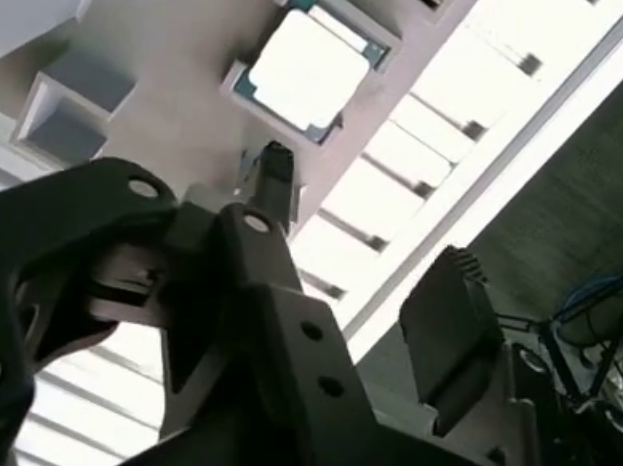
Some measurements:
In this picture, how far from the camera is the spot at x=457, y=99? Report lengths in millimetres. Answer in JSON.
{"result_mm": 312}
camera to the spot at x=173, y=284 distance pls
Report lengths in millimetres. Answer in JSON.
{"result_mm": 106}
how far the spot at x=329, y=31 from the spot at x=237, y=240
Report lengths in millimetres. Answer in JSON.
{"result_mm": 194}
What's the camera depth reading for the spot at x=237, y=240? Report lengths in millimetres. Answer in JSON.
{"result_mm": 105}
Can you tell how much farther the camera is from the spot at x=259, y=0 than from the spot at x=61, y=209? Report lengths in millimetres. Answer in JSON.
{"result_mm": 191}
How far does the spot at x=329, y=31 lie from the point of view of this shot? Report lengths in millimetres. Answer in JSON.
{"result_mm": 277}
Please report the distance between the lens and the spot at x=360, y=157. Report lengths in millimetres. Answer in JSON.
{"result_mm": 328}
